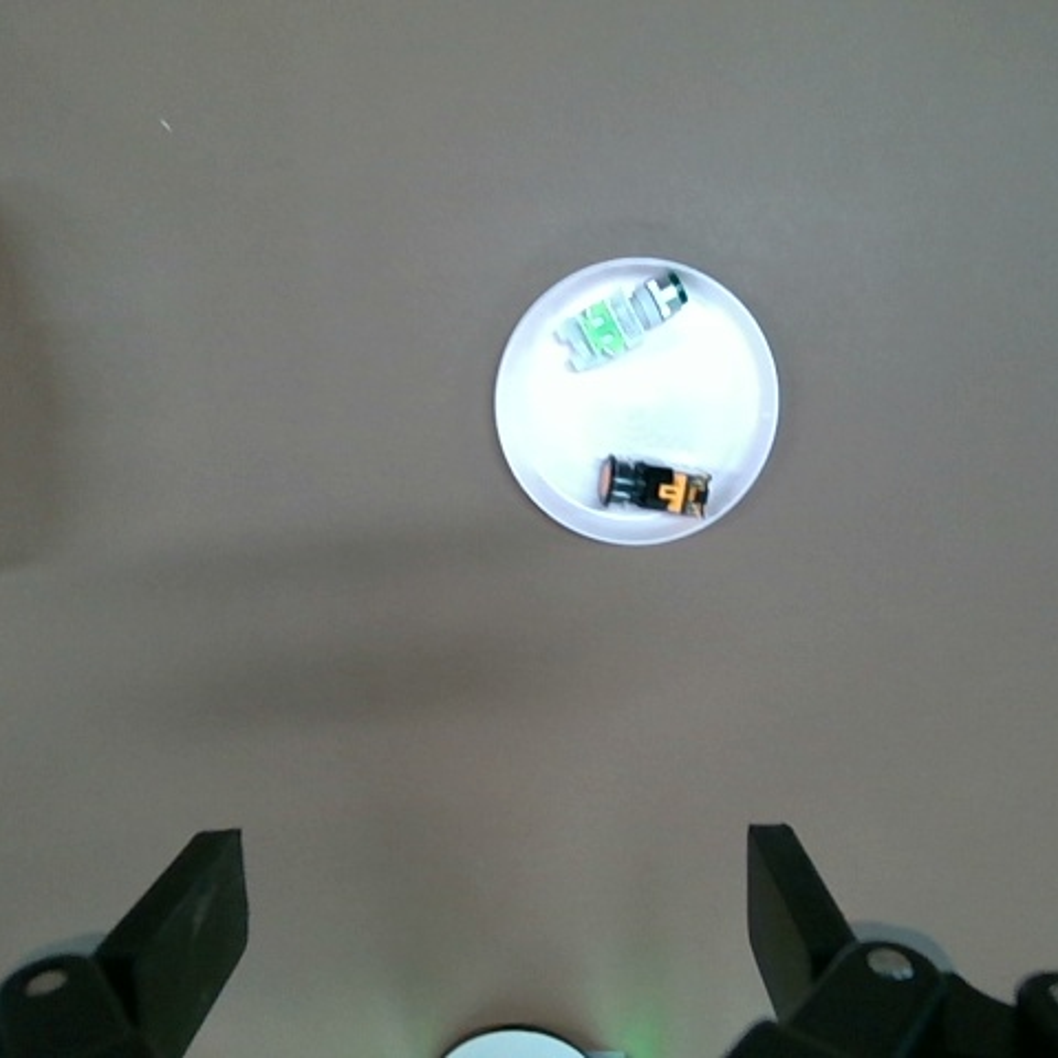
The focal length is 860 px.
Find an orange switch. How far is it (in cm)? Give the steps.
Pixel: (655, 488)
Edges: (601, 481), (708, 493)
Size in pixels = √((708 - 601)² + (493 - 481)²) = 108 px
Actual size ≈ 7.1 cm
Distance = focal length · actual size / size in pixels = 860 · 7.1 / 108 = 56.5 cm
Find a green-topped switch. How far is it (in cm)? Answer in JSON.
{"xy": [620, 322], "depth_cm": 53.7}
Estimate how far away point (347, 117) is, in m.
0.538
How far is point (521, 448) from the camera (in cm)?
57.2
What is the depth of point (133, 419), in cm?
57.6
